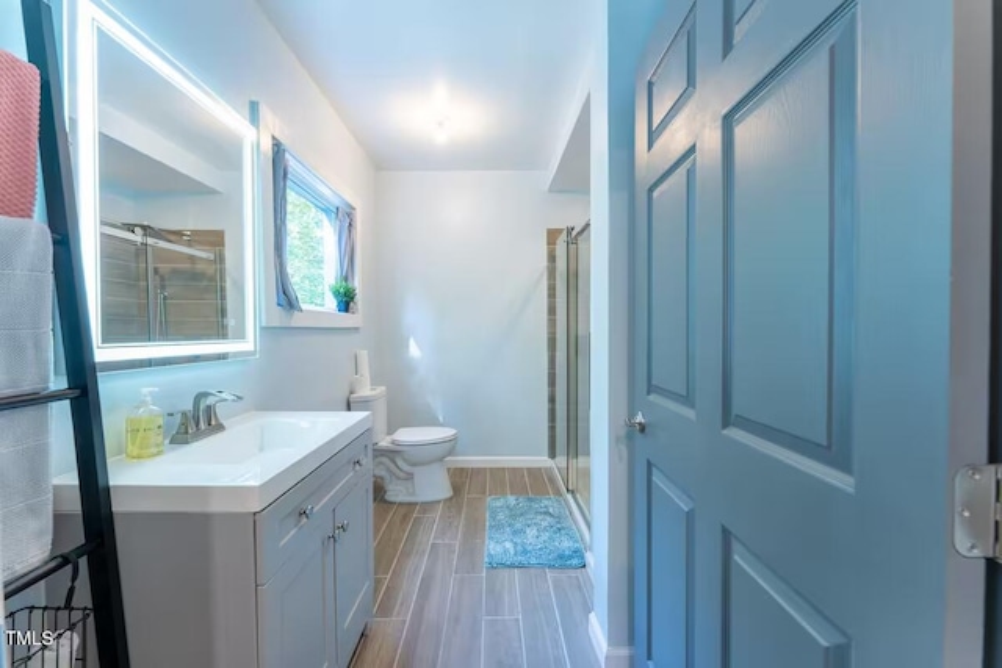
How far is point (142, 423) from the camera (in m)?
1.24
